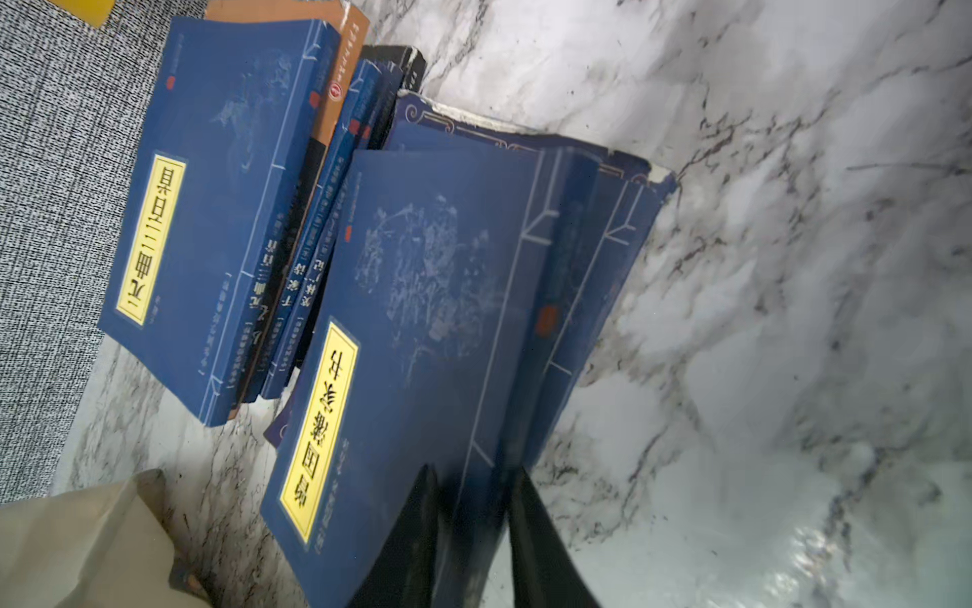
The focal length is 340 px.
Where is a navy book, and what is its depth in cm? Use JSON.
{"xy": [359, 100], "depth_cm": 17.7}
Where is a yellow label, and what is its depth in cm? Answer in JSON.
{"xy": [167, 174], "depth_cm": 20.3}
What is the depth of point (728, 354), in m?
0.126
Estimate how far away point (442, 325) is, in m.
0.098
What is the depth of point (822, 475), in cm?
10.9
